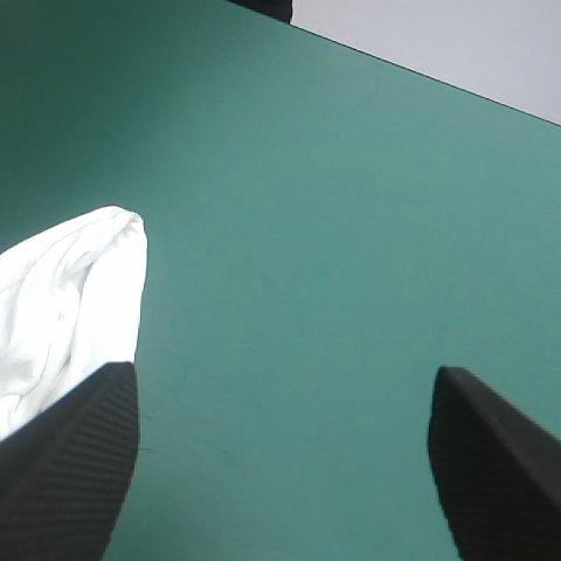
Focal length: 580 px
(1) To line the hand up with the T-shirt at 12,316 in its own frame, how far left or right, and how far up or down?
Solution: Left 18.9 cm, then down 11.2 cm.
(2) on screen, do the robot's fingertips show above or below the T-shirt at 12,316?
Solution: Below.
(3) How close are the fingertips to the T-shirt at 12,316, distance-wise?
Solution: Approx. 34.2 cm.
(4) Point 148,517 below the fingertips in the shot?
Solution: Yes.
